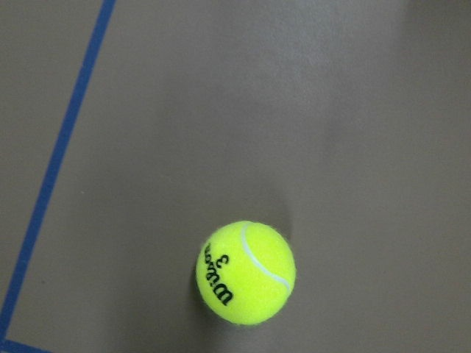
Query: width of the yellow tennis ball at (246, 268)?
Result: 6.2 centimetres.
